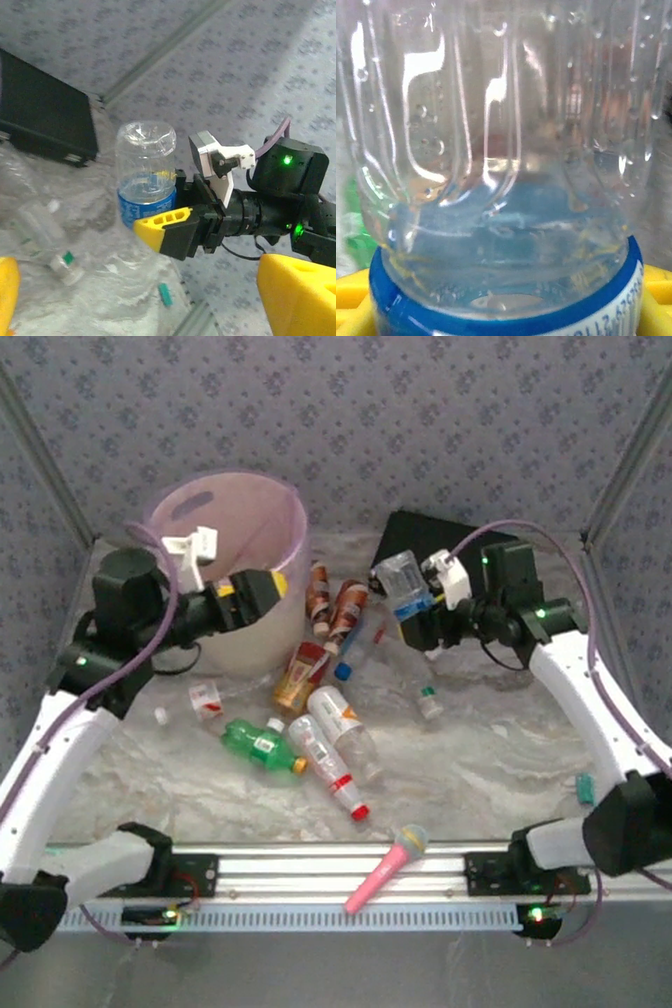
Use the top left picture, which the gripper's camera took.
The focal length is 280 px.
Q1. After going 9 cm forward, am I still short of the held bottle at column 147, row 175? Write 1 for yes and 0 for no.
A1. 1

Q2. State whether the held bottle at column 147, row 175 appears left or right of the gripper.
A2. right

